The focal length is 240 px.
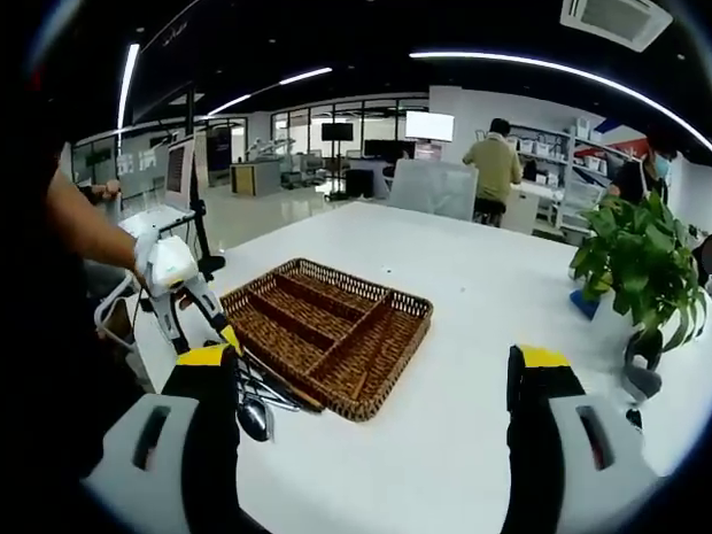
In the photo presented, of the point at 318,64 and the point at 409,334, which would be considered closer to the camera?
the point at 409,334

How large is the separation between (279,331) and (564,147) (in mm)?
5998

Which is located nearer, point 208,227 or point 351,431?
point 351,431

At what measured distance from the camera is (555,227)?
199.0 cm

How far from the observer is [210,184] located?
5381mm

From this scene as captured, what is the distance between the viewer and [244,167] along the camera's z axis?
15.208 feet

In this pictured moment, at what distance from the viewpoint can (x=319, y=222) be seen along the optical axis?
999mm

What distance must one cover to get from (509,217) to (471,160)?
2.921ft

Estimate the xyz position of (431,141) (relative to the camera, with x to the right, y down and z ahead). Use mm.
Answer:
(1037, -1726, 2935)

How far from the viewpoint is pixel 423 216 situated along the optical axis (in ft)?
3.553

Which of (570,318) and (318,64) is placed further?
(318,64)

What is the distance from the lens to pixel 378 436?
0.258m

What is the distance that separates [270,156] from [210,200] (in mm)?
1793

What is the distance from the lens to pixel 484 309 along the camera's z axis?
0.478 meters

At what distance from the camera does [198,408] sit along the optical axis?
0.059m

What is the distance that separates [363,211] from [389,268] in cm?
55.7

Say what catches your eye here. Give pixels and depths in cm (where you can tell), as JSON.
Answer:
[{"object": "utensils", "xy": [254, 415], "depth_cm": 27.4}, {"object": "tray", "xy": [333, 324], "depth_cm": 44.9}, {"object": "potted plant", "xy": [642, 265]}]

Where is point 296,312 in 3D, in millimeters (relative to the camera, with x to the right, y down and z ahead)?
(-120, 94, 478)
